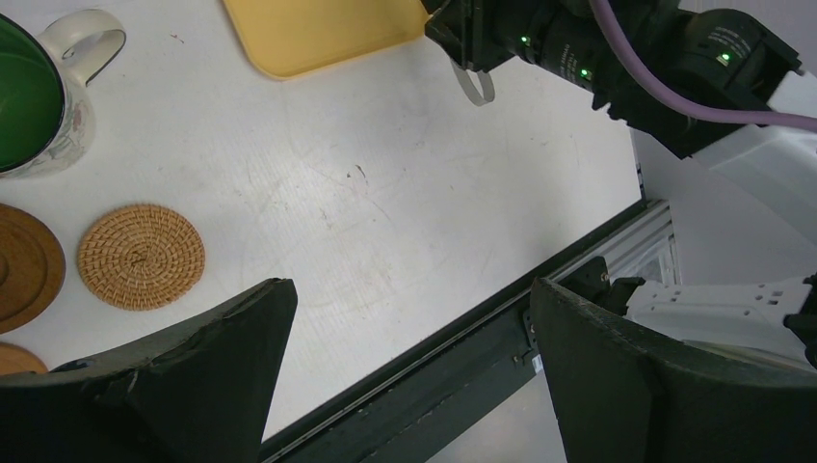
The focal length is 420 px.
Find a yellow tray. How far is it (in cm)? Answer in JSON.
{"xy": [302, 36], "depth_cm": 43.2}
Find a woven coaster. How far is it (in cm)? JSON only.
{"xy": [140, 259], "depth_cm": 38.0}
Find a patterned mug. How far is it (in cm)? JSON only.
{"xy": [46, 111], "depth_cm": 33.2}
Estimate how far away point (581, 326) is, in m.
0.104
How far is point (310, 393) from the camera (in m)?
0.481
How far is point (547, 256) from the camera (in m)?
0.644
